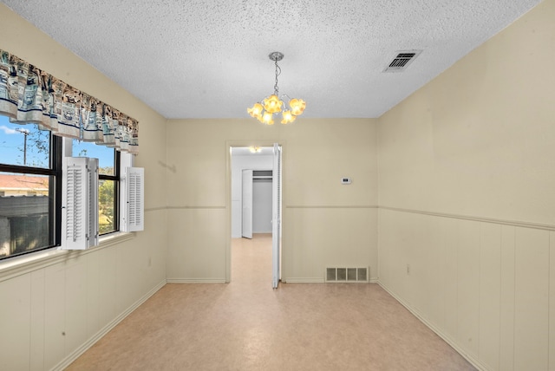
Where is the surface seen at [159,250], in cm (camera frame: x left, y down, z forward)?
(172, 94, 385)

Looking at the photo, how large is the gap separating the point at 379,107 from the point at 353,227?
1.79m

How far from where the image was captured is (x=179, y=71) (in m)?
2.55

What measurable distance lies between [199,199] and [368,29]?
320 cm

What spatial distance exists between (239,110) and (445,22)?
2.54 m

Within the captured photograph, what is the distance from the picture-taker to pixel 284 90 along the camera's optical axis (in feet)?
9.87

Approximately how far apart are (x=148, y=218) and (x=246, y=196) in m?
4.30

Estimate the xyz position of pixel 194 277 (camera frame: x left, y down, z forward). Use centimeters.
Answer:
(128, 142, 407)

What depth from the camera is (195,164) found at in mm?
4113

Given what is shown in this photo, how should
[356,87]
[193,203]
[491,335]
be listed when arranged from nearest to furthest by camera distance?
[491,335] → [356,87] → [193,203]

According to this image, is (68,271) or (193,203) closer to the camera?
(68,271)

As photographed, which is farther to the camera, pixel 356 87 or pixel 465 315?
pixel 356 87

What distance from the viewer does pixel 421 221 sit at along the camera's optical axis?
292 cm

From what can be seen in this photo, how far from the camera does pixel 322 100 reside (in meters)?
3.36

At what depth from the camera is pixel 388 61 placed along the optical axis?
7.76 ft

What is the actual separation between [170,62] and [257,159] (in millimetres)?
5480

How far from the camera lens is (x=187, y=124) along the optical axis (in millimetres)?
4121

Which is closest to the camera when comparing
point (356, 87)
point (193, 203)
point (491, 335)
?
point (491, 335)

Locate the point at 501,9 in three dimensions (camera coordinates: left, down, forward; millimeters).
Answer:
(-1430, -1125, 1682)

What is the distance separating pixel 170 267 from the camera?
4.06 metres

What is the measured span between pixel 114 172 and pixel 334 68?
8.56ft

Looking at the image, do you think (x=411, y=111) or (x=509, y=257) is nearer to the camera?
(x=509, y=257)

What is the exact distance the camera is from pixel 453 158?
2.42 meters
